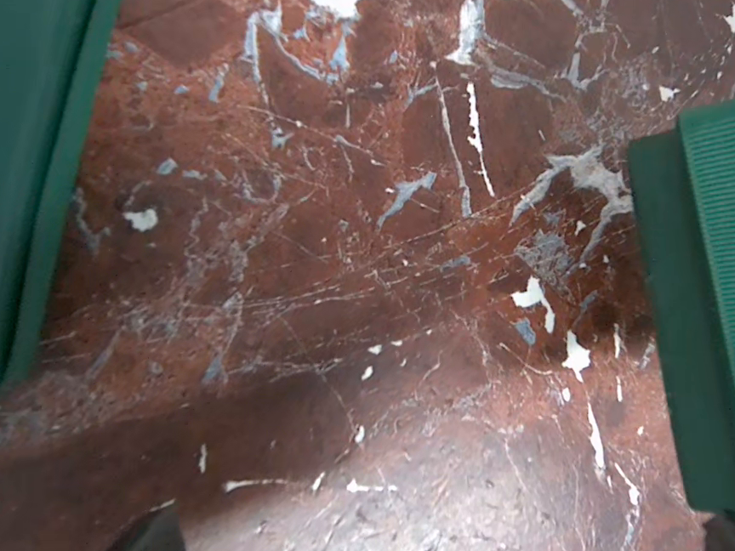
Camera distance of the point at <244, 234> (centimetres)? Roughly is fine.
roughly 15 centimetres
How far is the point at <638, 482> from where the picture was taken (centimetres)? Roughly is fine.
roughly 18 centimetres
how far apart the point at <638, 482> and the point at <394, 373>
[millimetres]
roughly 91 millimetres
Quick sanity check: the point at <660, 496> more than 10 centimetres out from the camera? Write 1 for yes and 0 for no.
1
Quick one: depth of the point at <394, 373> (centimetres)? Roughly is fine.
roughly 16 centimetres
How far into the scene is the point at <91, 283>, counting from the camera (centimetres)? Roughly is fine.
roughly 14 centimetres
